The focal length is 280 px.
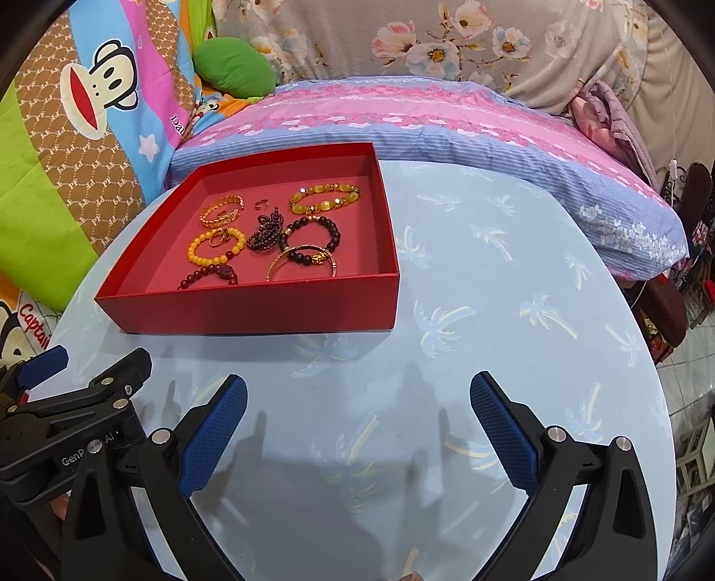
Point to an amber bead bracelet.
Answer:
(324, 199)

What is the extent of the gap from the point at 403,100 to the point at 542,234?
1.877ft

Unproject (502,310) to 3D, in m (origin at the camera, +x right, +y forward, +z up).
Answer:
(0.108, 0.189, -0.007)

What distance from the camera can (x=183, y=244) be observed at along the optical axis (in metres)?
0.26

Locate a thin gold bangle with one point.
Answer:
(302,264)

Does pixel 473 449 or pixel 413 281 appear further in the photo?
pixel 413 281

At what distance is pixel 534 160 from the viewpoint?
356mm

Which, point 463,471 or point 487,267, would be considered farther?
point 487,267

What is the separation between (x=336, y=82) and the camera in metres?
0.83

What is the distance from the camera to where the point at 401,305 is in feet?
0.65

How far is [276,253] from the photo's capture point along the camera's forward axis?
9.47 inches

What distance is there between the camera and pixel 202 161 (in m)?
0.42

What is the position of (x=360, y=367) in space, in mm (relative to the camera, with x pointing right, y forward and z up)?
(1, 167, -41)

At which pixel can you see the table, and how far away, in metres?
[514,291], 0.200 metres

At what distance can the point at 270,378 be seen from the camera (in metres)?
0.16

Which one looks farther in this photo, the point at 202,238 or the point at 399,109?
the point at 399,109

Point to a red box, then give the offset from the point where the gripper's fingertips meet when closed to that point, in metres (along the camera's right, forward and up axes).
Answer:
(250, 309), offset (-0.067, 0.031, 0.032)

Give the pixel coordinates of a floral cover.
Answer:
(492, 45)

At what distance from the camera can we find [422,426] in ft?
0.46

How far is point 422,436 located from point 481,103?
958 mm

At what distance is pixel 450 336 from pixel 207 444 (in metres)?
0.16

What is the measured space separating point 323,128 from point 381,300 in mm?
388
